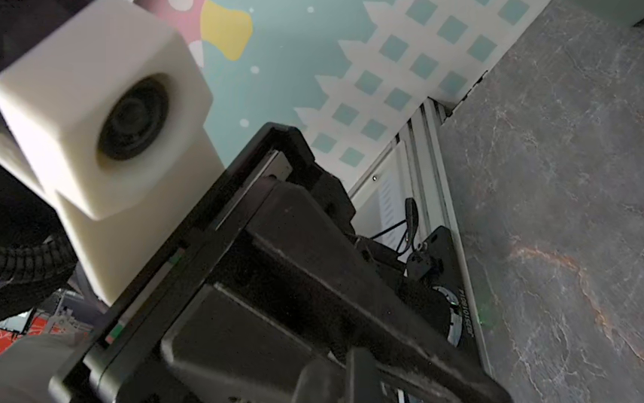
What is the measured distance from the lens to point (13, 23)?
9.8 cm

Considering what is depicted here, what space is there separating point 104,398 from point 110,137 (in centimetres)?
7.5

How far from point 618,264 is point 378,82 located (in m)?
0.405

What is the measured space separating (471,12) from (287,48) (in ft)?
0.801

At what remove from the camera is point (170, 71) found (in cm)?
10.5

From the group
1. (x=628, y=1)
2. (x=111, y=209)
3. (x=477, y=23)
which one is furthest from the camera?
(x=477, y=23)

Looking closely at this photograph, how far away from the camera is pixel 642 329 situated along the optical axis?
337mm

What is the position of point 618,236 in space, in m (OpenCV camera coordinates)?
(0.216, 0.021, 0.370)

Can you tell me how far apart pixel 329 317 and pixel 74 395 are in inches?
3.07

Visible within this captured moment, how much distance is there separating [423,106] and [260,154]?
1.834ft

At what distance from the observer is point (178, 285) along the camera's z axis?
0.151 metres

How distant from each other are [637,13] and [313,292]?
392 millimetres

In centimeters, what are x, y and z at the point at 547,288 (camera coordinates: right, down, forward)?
(18.0, 6.2, 41.4)

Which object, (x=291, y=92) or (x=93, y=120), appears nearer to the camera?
(x=93, y=120)

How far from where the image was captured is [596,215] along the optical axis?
15.41 inches

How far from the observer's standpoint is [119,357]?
0.146m

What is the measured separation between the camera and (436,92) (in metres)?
0.699

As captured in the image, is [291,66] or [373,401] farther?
[291,66]

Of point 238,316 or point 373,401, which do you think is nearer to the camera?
point 373,401

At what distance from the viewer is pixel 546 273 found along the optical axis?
0.418m

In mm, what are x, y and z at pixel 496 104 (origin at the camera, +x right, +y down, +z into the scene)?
(195, -104, 554)

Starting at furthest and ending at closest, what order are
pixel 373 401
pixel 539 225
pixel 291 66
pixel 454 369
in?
pixel 291 66 > pixel 539 225 > pixel 454 369 > pixel 373 401

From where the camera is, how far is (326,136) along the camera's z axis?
760 mm
